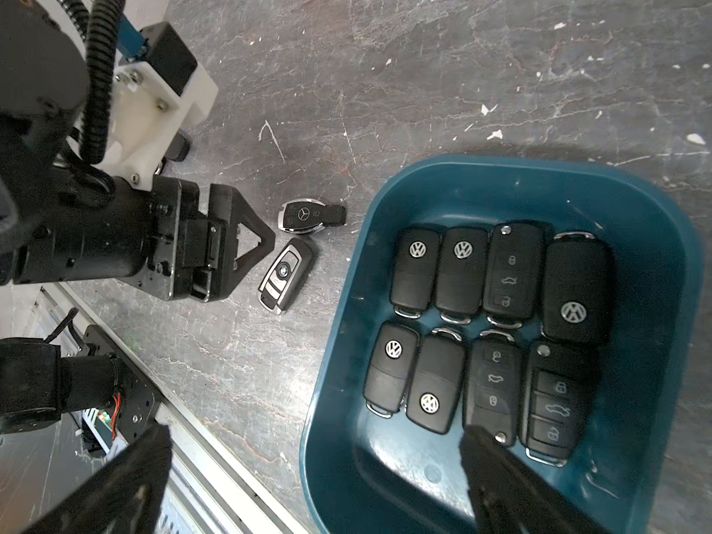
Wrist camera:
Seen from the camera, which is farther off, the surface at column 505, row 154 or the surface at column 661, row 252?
surface at column 505, row 154

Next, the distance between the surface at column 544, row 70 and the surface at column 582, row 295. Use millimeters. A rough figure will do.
170

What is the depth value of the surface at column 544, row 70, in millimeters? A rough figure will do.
259

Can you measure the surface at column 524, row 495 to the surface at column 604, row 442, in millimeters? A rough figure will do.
151

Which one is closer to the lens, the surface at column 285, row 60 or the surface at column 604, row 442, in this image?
surface at column 604, row 442

